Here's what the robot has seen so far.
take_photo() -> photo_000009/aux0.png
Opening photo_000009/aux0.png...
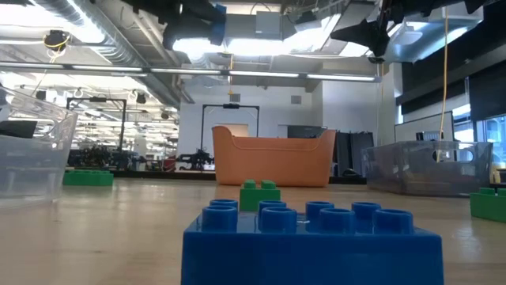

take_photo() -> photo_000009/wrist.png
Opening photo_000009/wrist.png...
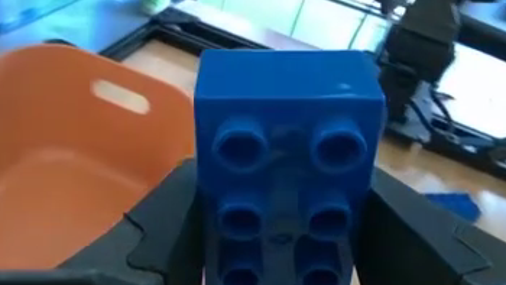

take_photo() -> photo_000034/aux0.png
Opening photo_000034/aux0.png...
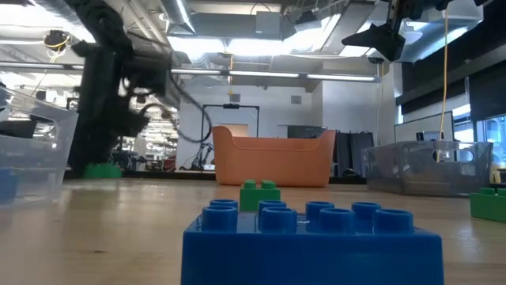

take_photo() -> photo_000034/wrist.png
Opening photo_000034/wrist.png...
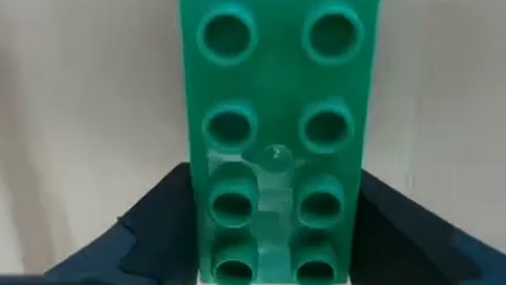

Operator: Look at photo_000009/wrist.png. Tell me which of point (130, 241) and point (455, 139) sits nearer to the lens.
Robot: Point (130, 241)
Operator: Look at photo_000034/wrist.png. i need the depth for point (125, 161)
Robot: ~12.0 cm
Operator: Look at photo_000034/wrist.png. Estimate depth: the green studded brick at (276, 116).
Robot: ~8.0 cm
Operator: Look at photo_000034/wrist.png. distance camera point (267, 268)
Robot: ~9.7 cm
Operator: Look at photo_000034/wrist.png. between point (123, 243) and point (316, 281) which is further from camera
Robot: Point (316, 281)
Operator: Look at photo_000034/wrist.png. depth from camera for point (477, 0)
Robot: ~10.1 cm
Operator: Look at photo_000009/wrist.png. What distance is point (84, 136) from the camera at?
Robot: ~47.2 cm
